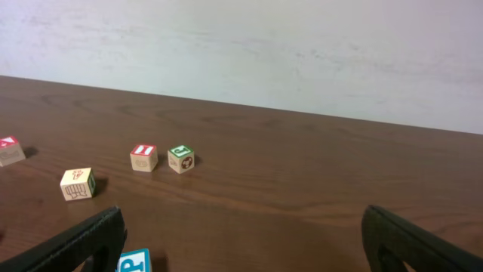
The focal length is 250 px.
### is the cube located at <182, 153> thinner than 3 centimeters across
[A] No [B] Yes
[A]

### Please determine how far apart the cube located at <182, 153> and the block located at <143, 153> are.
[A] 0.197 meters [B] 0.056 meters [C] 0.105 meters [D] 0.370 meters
[B]

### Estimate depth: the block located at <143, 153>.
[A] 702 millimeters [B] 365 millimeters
[B]

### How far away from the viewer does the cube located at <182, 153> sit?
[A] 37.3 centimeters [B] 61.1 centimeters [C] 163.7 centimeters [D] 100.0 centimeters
[A]

